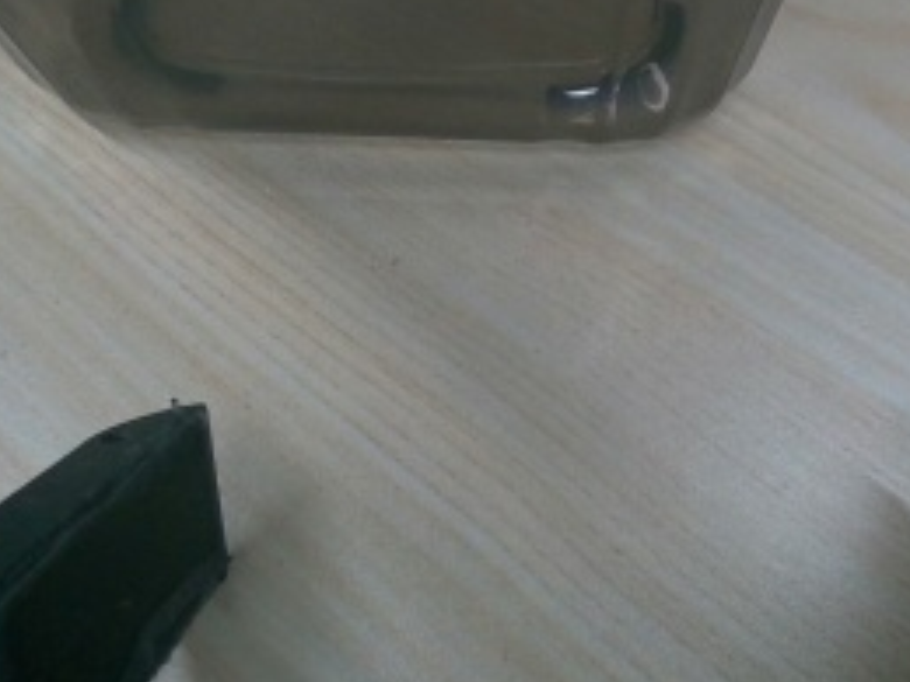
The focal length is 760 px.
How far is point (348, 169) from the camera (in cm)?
12.8
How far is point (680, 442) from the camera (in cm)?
10.6
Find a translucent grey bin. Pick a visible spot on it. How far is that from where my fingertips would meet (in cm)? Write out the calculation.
Where the fingertips would meet: at (580, 424), depth ≈ 11.2 cm
Translucent grey bin: at (491, 50), depth ≈ 14.0 cm
Ahead = object depth − fingertip depth = 14.0 − 11.2 = 2.8 cm
Right of the fingertips ≈ -1.4 cm
Down from the fingertips ≈ -6.7 cm
Straight-line distance = √(ahead² + right² + down²) = √(2.8² + (-1.4)² + (-6.7)²) = 7.4 cm
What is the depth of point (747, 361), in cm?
11.1
